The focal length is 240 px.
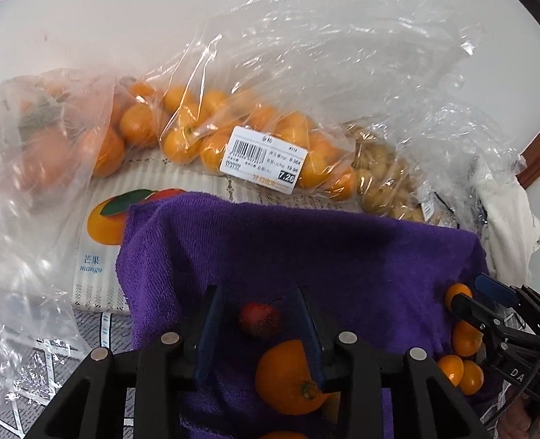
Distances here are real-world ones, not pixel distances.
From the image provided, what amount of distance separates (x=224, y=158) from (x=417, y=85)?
220 mm

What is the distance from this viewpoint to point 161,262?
10.2 centimetres

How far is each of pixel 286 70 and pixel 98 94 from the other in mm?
146

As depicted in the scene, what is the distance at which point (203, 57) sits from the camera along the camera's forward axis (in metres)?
0.14

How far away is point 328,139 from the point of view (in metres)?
0.20

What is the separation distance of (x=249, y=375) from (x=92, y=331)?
94 mm

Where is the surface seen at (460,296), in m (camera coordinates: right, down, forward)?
(0.162, 0.062, 0.149)

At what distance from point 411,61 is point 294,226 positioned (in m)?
0.22

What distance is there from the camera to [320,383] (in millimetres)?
62

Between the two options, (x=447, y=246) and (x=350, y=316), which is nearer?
(x=350, y=316)

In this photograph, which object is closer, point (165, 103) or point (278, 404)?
point (278, 404)

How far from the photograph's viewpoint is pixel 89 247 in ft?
0.40

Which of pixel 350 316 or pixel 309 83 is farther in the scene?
pixel 309 83

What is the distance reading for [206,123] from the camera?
6.44 inches

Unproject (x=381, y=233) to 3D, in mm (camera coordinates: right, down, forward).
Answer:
(82, 10, 164)

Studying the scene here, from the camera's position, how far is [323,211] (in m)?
0.15

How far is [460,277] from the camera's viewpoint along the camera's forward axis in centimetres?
20.2

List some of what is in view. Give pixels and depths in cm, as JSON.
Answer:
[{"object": "mango box", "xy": [105, 241], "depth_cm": 13.0}, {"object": "big orange", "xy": [286, 377], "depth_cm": 9.3}, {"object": "purple towel", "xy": [321, 249], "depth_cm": 15.4}, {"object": "small red fruit", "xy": [260, 320], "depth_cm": 11.8}]
